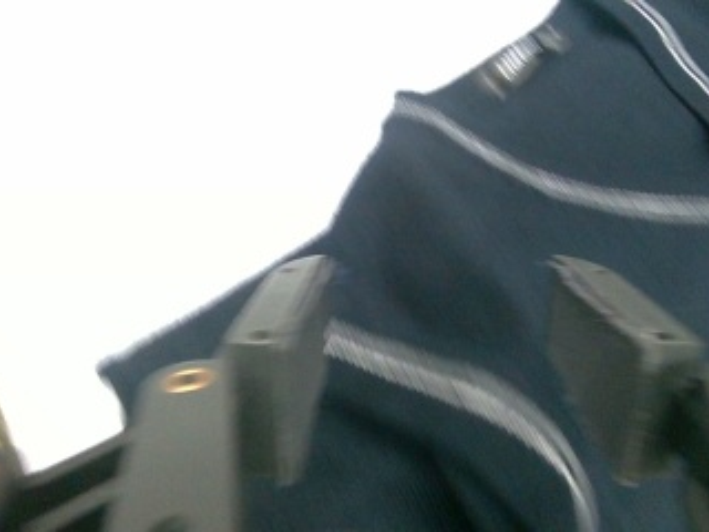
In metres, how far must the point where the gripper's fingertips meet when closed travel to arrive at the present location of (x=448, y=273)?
0.08

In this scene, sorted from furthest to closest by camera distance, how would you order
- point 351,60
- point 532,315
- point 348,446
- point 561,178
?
point 351,60, point 561,178, point 532,315, point 348,446

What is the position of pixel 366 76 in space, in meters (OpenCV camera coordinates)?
(0.007, -0.095, 0.242)

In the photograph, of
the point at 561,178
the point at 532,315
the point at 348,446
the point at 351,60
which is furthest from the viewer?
the point at 351,60

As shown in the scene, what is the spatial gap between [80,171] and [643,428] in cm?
21.7

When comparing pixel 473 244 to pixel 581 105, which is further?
pixel 581 105

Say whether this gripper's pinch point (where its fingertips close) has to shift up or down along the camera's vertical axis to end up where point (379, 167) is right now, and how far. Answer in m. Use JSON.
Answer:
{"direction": "up", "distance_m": 0.051}

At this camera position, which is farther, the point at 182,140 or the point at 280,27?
the point at 280,27

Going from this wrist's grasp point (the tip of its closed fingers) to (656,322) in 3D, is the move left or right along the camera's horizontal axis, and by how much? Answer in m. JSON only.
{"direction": "right", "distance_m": 0.030}

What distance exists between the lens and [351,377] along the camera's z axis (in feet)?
0.55

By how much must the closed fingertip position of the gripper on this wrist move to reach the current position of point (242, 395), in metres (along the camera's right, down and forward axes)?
(-0.035, 0.012, -0.039)

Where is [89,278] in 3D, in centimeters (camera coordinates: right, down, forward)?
(-9.7, 0.4, 18.3)

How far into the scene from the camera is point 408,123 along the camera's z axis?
0.739ft

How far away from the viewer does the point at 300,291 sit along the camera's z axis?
8.9cm

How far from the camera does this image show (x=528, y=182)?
0.21 meters

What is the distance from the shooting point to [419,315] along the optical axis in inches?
7.06

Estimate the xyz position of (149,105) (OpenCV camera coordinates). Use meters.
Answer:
(-0.093, -0.073, 0.226)

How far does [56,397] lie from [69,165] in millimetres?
99

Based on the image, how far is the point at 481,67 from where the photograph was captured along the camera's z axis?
0.818ft

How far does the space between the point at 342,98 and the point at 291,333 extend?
0.600ft

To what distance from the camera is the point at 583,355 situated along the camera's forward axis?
0.279 ft

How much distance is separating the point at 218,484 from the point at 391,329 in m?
0.13

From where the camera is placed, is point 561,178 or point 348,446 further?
point 561,178

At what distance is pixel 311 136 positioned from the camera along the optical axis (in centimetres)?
22.1

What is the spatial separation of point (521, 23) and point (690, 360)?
0.26 metres

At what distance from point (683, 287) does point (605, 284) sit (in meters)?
0.14

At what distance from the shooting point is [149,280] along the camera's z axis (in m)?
0.18
